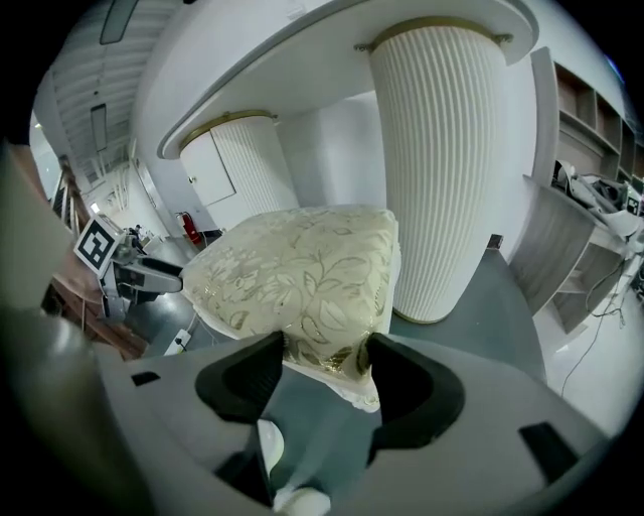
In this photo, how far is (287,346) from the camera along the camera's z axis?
101 mm

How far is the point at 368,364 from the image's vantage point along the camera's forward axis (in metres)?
0.094

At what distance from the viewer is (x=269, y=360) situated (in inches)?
3.10

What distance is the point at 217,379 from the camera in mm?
44

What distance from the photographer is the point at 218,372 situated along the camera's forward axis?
0.048 m

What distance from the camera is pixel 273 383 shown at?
0.252 ft

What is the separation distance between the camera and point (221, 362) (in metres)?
0.055

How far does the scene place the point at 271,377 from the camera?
0.077m

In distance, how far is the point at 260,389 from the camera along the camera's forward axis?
2.64 inches
